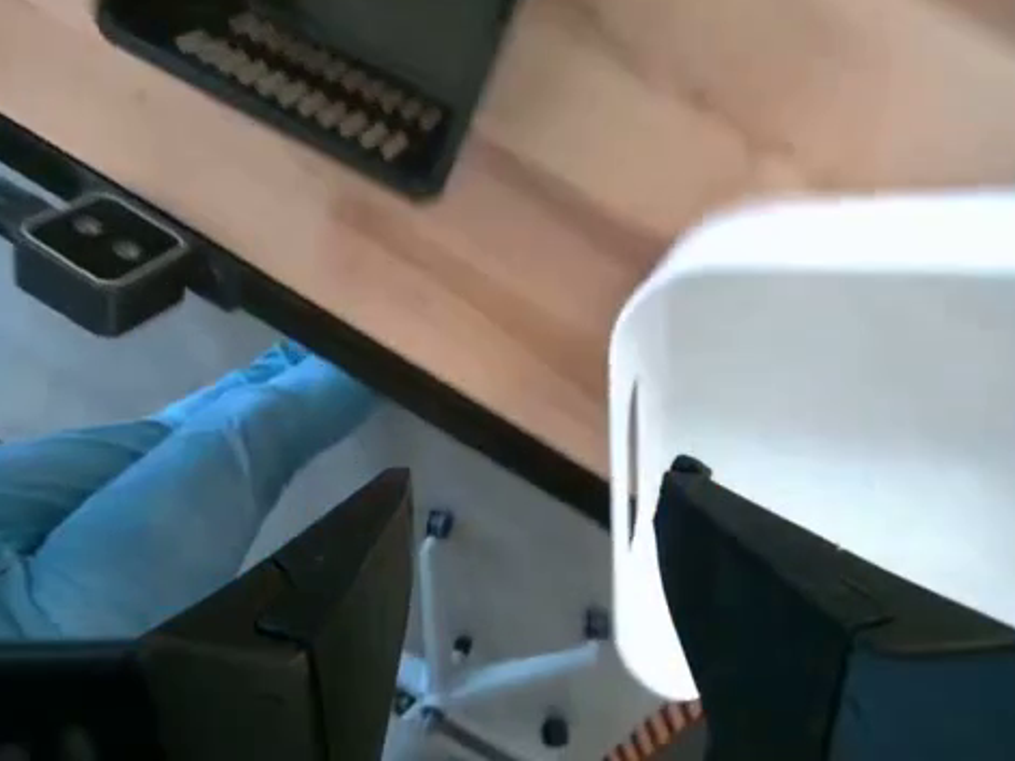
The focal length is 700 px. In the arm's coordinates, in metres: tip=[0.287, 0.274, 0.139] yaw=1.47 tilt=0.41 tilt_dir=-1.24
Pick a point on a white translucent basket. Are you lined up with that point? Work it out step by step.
White translucent basket: at (880, 350)
Where the gripper would land: (672, 224)
Error right in the picture ≈ 0.069 m
Error up in the picture ≈ -0.033 m
Picture right, in the arm's axes = (cos(yaw), sin(yaw)) = (cos(1.47), sin(1.47)) = (0.101, 0.995)
Picture up, in the arm's axes = (-sin(yaw), cos(yaw)) = (-0.995, 0.101)
Move = error right · picture right + error up · picture up = 0.069 · (0.101, 0.995) + (-0.033) · (-0.995, 0.101) = (0.040, 0.065) m
Target = tip + move = (0.287, 0.274) + (0.040, 0.065) = (0.327, 0.339) m
Distance to move = √(0.040² + 0.065²) = 0.076 m
Lined up (within 0.02 m)? 0.076 ≥ 0.02, so no
